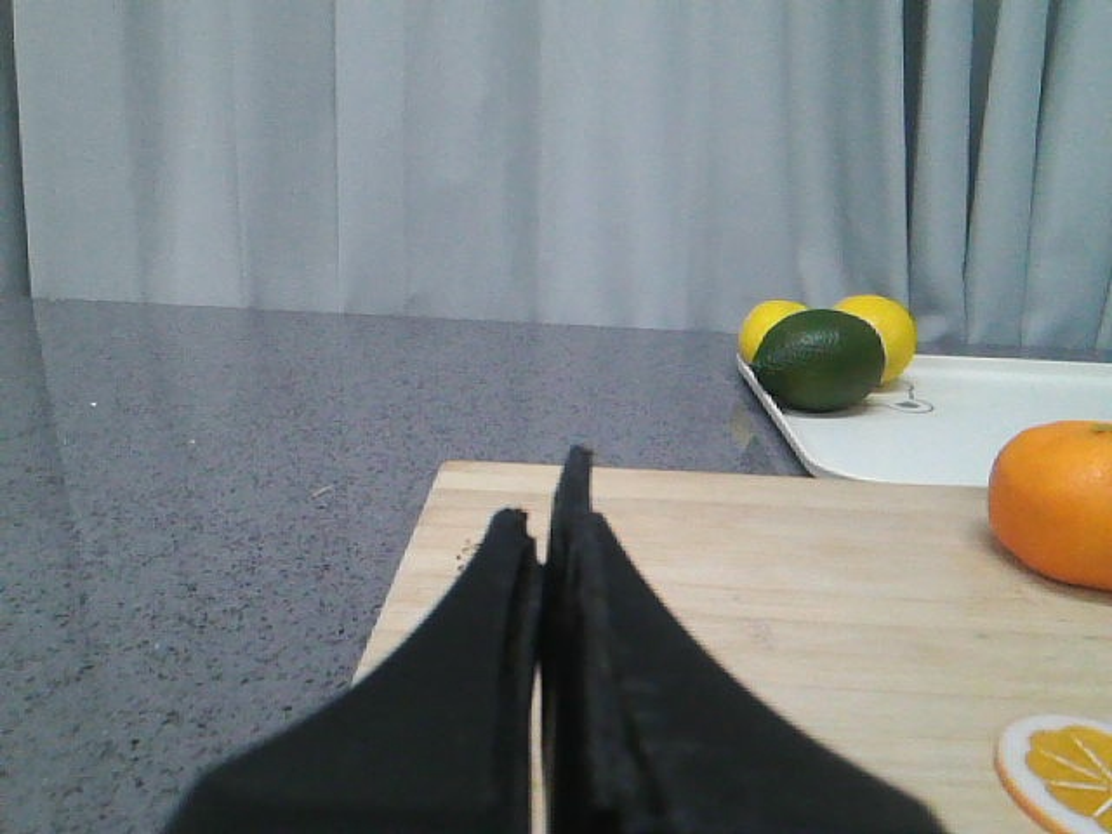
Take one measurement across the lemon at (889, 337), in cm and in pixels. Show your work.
Real size ≈ 5.8 cm
Edges: (863, 296), (906, 364)
Size in pixels = √((906 − 863)² + (364 − 296)²) = 80 px
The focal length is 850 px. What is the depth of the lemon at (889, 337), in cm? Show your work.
Depth = focal length × real size / size in pixels = 850 × 5.8 / 80 = 61.6 cm
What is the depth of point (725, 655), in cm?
27.2
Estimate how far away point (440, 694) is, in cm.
7.1
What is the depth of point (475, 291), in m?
0.783
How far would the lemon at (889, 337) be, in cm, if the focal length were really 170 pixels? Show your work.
Depth = focal length × real size / size in pixels = 170 × 5.8 / 80 = 12.3 cm
